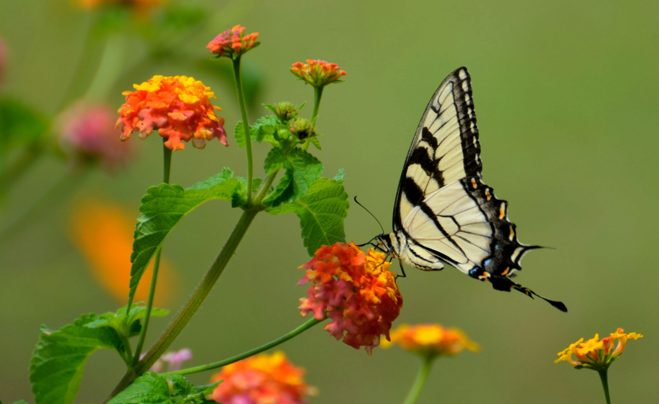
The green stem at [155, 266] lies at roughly 0.23 metres from the camera.
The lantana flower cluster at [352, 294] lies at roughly 0.23 metres from the camera.
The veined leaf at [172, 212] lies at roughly 0.22 metres from the camera.
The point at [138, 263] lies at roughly 0.21 metres from the camera.
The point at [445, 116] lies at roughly 0.29 metres from the camera.
